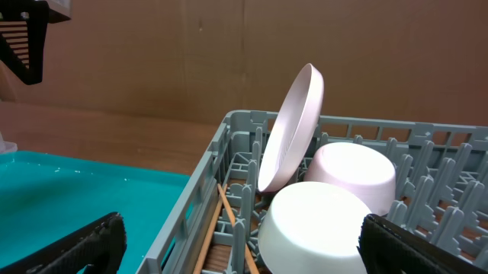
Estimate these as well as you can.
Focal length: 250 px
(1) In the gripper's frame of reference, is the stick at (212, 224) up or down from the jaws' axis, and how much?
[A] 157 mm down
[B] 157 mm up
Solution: A
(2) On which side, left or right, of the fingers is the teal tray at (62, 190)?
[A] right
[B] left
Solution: B
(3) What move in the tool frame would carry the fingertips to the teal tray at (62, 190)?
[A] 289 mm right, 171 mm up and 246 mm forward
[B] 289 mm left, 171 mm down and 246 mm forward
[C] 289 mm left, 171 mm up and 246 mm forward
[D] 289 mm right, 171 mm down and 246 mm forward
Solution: B
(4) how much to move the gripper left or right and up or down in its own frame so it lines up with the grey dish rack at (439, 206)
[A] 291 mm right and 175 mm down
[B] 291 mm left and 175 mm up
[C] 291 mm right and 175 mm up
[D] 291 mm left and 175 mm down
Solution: A
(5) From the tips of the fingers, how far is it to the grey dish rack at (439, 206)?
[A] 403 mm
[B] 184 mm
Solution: A
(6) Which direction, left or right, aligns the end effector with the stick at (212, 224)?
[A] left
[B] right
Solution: A
